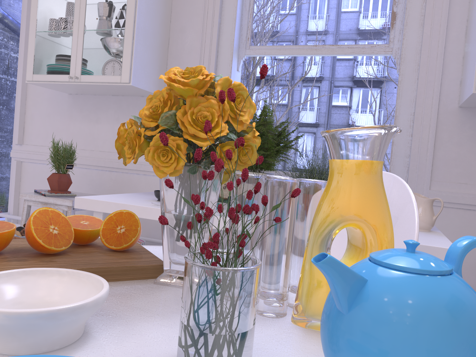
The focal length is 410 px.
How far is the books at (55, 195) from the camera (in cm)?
256.4
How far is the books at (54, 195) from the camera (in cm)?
256.4
